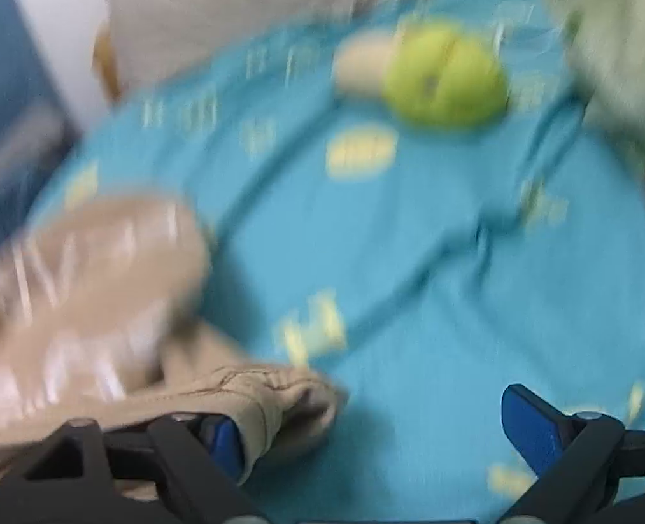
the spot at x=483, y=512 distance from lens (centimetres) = 15.3
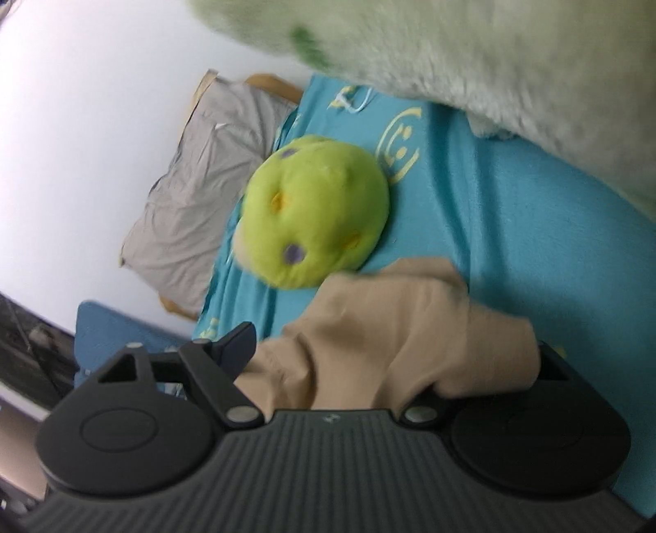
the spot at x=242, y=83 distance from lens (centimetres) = 76.0
